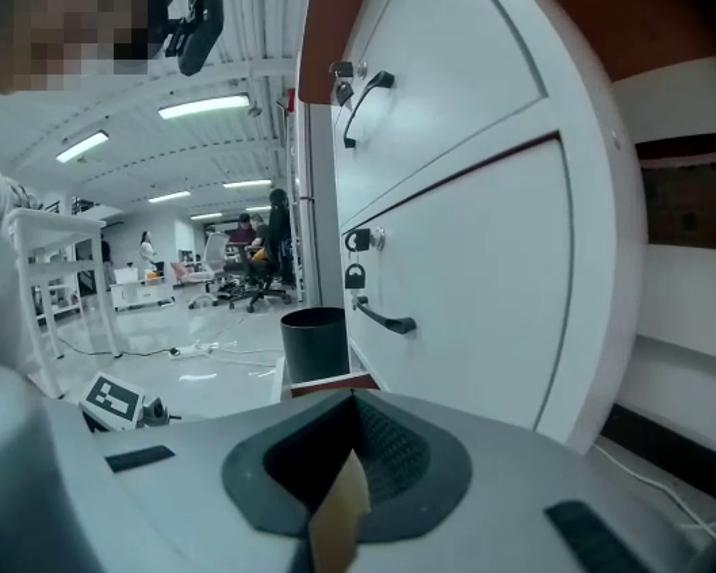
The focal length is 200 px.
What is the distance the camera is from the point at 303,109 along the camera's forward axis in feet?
2.55

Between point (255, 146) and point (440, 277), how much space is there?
13.730ft

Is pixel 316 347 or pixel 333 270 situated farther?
pixel 333 270

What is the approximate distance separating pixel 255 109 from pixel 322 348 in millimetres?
3146

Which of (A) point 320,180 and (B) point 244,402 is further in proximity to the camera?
(A) point 320,180

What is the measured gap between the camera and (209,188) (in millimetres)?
3436

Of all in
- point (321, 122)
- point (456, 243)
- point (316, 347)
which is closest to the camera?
point (456, 243)

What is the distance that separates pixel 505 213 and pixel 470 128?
0.159 feet

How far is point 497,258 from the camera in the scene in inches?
3.16

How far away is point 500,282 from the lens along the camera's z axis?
0.262 ft

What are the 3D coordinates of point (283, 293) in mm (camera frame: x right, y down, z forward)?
(-757, 67, 2015)

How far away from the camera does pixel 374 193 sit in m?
0.20

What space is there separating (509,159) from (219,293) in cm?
280.4

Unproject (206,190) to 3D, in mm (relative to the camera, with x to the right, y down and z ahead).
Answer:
(-3098, -2002, 3424)

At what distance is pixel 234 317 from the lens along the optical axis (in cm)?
156.5

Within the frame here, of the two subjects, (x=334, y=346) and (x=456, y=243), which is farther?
(x=334, y=346)

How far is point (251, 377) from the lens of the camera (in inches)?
29.71

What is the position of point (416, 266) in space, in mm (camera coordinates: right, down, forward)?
(41, -14, 143)

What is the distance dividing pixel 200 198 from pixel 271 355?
14.201ft

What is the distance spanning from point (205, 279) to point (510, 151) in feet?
8.72

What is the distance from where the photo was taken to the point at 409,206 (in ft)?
0.48

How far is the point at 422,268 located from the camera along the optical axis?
0.14 metres

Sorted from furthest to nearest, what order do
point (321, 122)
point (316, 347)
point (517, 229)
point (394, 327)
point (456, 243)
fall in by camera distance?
point (321, 122) > point (316, 347) > point (394, 327) > point (456, 243) > point (517, 229)
